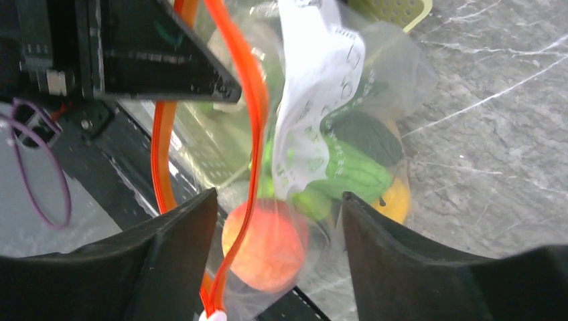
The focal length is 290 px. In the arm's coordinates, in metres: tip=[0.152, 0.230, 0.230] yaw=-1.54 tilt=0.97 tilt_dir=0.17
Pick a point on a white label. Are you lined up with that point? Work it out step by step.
White label: at (324, 47)
Where the gripper would land, going straight down: (319, 189)
Offset right in the image ≈ 0.024 m
Offset up in the image ≈ 0.073 m
Image right, in the arm's axes = (cos(yaw), sin(yaw)) = (cos(-1.54), sin(-1.54)) = (0.031, -1.000)
Image up, in the arm's axes = (-sin(yaw), cos(yaw)) = (1.000, 0.031)
Move = offset right × image right + offset up × image up = 0.024 × (0.031, -1.000) + 0.073 × (1.000, 0.031) = (0.074, -0.022) m
Goal = tip + move = (0.152, 0.230) + (0.074, -0.022) = (0.226, 0.208) m
Length of the move = √(0.074² + (-0.022)²) = 0.077 m
Lined up (within 0.02 m)? 0.077 ≥ 0.02, so no
